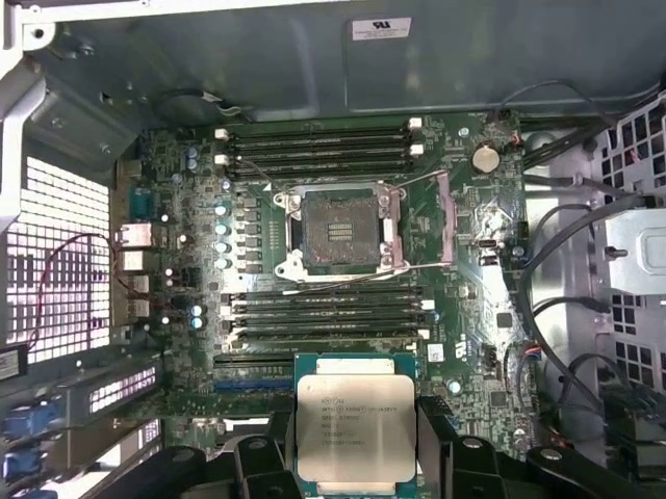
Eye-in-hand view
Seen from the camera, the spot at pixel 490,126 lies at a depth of 32.3 centimetres.
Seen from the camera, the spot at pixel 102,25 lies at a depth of 18.8 centimetres.
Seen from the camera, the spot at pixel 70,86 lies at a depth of 21.4 centimetres.
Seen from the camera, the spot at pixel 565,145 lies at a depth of 32.6 centimetres.
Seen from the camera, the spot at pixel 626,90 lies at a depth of 30.2 centimetres.
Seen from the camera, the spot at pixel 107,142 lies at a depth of 26.6 centimetres.
